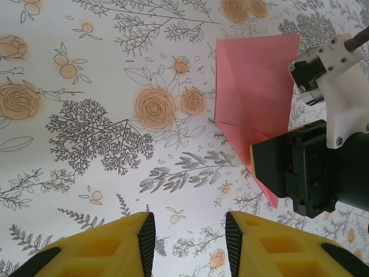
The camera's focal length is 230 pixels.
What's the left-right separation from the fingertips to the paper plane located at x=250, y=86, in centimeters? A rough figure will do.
right 7

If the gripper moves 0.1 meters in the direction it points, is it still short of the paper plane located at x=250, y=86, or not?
yes

